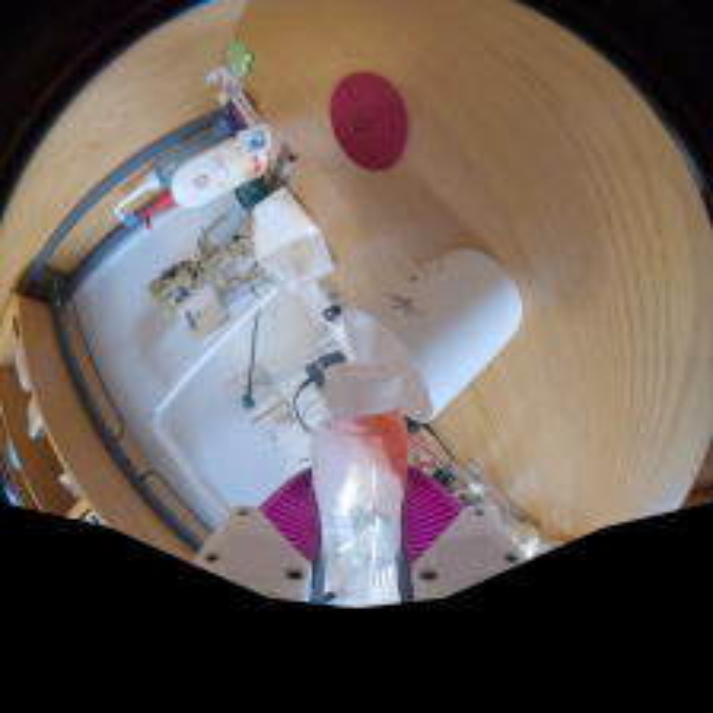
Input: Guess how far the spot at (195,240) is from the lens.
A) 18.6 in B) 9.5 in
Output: A) 18.6 in
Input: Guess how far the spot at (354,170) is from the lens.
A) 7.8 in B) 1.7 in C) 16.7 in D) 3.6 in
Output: A) 7.8 in
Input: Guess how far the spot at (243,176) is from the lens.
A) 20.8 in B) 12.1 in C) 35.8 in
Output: B) 12.1 in
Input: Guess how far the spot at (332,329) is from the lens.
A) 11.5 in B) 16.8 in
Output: B) 16.8 in
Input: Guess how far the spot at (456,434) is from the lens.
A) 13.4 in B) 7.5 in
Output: A) 13.4 in
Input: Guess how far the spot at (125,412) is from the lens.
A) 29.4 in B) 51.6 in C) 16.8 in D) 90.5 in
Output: C) 16.8 in
